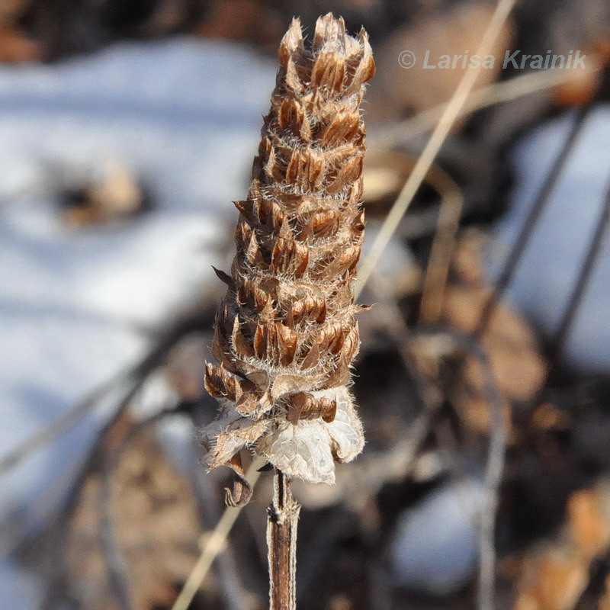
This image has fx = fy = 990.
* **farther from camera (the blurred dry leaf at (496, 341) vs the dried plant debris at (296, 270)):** blurred dry leaf
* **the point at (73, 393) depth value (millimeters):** 162
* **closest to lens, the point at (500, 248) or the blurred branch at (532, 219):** blurred branch at (532, 219)
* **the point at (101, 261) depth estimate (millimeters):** 183
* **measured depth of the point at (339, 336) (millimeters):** 84
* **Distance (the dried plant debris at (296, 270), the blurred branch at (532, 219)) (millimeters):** 63
